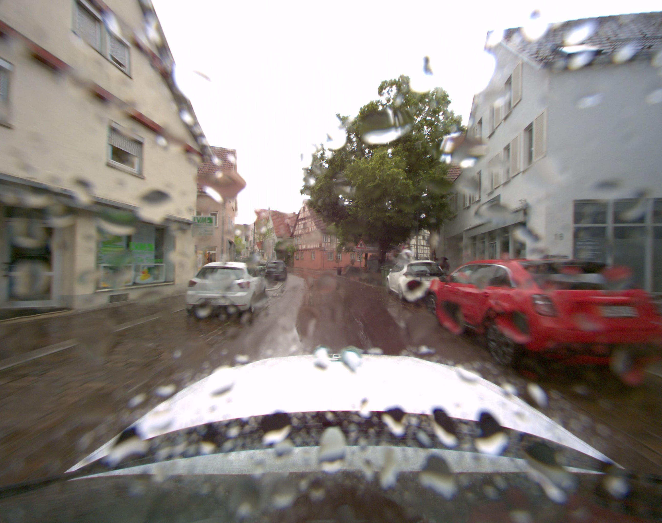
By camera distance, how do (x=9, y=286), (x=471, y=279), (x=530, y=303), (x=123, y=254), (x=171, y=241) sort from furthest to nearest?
1. (x=171, y=241)
2. (x=123, y=254)
3. (x=9, y=286)
4. (x=471, y=279)
5. (x=530, y=303)

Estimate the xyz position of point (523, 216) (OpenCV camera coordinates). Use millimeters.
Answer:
(6256, -1442, 8246)

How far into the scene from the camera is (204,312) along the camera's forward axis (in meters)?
6.48

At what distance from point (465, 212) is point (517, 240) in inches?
214

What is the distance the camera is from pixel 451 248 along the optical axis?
18546mm

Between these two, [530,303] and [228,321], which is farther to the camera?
[228,321]

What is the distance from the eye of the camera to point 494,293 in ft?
12.1

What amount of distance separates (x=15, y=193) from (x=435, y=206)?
14.9m

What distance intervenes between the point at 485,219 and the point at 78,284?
563 inches

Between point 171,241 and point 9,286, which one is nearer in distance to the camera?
point 9,286

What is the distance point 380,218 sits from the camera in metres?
14.7

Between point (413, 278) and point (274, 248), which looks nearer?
point (413, 278)

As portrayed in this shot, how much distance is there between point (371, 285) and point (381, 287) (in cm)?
132

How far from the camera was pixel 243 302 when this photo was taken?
656cm

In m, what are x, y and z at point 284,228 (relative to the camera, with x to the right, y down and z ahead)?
(-10.63, -6.43, 51.01)

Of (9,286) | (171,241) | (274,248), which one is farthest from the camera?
(274,248)

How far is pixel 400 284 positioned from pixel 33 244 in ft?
33.9

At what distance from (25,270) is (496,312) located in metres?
10.3

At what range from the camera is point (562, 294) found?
3.03m

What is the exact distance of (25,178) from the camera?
5.22 meters

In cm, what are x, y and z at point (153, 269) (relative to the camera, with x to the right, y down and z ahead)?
(-672, 36, 917)

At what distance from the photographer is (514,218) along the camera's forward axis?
8742 mm

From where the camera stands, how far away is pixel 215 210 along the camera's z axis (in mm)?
19625
